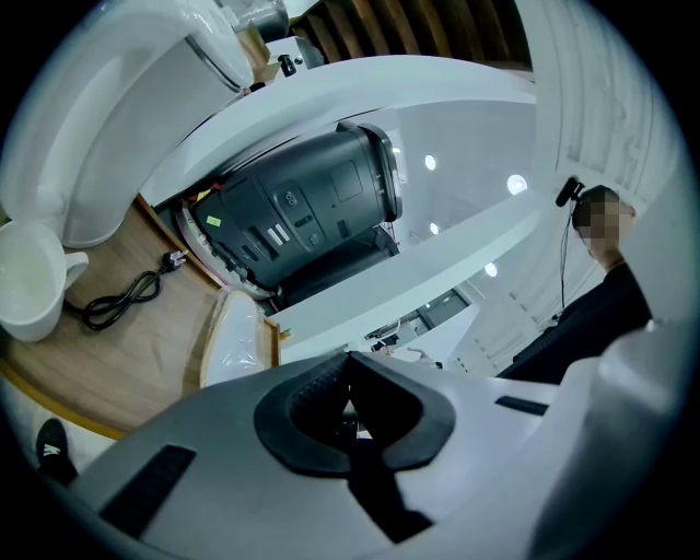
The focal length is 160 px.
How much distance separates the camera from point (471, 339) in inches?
113.03

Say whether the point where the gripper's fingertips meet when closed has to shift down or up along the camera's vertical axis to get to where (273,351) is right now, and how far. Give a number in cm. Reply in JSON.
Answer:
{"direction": "down", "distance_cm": 13.8}

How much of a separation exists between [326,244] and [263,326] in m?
0.576

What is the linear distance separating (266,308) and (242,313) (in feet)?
2.779

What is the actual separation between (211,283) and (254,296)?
0.693 m

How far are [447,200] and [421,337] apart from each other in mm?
3944

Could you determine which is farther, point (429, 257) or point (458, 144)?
point (458, 144)

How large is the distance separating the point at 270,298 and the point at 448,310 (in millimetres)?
5468

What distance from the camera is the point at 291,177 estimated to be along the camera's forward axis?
0.594 metres

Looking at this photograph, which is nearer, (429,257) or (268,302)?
(429,257)

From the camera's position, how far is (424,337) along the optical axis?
461.0 centimetres

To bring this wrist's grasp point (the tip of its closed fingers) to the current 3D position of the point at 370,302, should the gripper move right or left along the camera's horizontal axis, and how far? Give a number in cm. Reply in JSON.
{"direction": "right", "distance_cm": 9.1}

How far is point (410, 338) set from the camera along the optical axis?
4804 mm

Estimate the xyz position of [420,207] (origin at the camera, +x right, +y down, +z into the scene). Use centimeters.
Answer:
(204.7, -196.1, 432.1)

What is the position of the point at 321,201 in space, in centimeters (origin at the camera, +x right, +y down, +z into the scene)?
(-12.6, -32.8, 69.2)

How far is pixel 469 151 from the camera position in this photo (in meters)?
2.338

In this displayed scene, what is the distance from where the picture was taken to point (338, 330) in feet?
2.528

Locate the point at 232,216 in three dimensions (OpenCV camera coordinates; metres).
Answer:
(-0.496, -0.252, 0.592)

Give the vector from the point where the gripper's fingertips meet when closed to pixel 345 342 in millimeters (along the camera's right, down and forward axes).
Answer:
(-31, 318, 754)

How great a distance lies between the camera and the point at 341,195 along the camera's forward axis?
703 mm

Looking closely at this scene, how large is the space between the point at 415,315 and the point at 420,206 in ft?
11.439

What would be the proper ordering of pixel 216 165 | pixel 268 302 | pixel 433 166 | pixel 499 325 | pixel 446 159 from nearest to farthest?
pixel 216 165 → pixel 268 302 → pixel 499 325 → pixel 446 159 → pixel 433 166

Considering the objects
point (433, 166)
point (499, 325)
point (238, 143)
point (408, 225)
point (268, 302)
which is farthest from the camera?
point (408, 225)

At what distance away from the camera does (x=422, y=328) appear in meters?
4.862

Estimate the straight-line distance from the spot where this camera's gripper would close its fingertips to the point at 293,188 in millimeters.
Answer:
698

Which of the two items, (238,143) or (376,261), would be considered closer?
(238,143)

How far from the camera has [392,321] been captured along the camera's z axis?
860 mm
